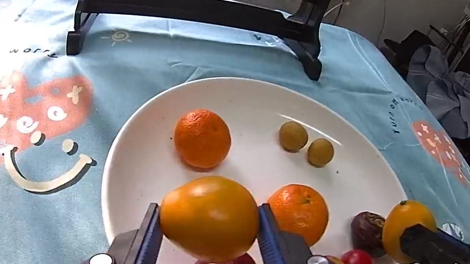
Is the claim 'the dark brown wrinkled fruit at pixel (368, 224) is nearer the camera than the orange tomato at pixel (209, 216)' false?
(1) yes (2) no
(1)
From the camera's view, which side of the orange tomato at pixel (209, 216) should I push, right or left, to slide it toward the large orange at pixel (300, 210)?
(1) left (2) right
(1)
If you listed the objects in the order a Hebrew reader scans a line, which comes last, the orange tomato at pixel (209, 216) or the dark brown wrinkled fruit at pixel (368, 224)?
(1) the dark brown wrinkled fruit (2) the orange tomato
(2)
